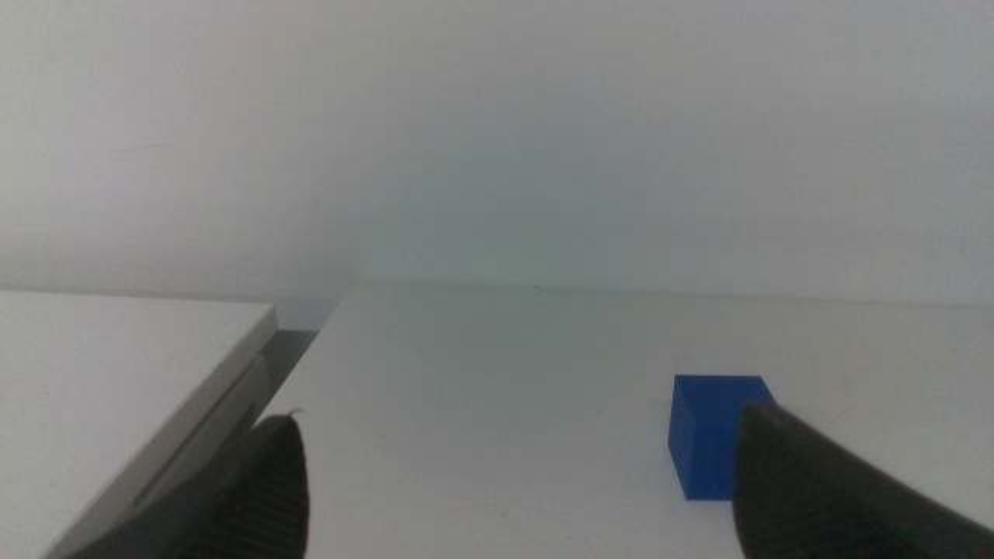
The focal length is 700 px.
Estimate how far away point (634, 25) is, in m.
0.555
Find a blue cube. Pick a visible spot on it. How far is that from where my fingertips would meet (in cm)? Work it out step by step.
Where the fingertips would meet: pixel (520, 463), depth ≈ 11.9 cm
Blue cube: pixel (712, 398), depth ≈ 40.2 cm
Ahead = object depth − fingertip depth = 40.2 − 11.9 = 28.3 cm
Right of the fingertips ≈ 11.9 cm
Down from the fingertips ≈ 3.6 cm
Distance = √(ahead² + right² + down²) = √(28.3² + 11.9² + 3.6²) = 30.9 cm
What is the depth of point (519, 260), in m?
0.643
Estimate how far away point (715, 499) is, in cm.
39.5
